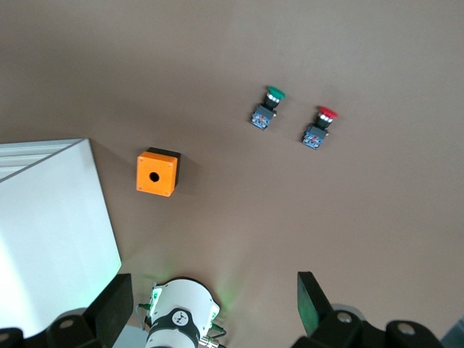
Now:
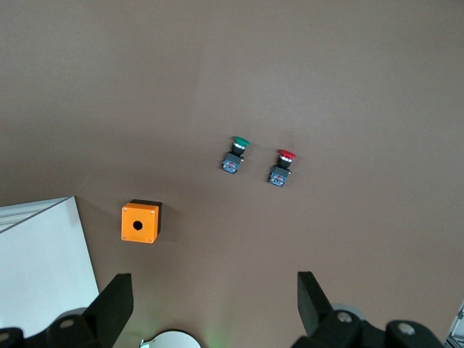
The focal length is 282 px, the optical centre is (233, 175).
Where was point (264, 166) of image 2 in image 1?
[298, 124]
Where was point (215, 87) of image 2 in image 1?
[252, 22]
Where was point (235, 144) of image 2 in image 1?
[269, 95]
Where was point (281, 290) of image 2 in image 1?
[298, 254]
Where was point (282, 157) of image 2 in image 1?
[321, 116]
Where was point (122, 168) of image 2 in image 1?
[139, 112]
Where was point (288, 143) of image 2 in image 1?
[330, 100]
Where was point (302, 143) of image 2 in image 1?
[348, 100]
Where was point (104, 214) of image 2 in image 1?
[120, 160]
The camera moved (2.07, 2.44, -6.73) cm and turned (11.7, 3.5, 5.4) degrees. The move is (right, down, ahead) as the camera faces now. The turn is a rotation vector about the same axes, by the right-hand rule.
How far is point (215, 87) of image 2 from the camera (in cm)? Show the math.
In image 1: (252, 22)
Lens distortion: small
Corrected for the turn = (252, 22) rotated by (-11.7, -3.5, -5.4) degrees = (223, 90)
Disparity in x = 223 - 215 = 8 px, too small to triangulate
Depth by eye ≈ 61.6 cm
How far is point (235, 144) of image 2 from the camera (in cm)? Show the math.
In image 1: (269, 95)
Lens distortion: small
Corrected for the turn = (269, 95) rotated by (-11.7, -3.5, -5.4) degrees = (246, 153)
Disparity in x = 246 - 235 = 11 px
Pixels from centre = 246 - 233 = 13 px
Depth = (focal length × move right - pixels from centre × move ahead) / disparity = (282 × 2.07 - 13 × (-6.73)) / 11 = (583.74 - (-87.49)) / 11 = 671.23 / 11 = 61.0 cm
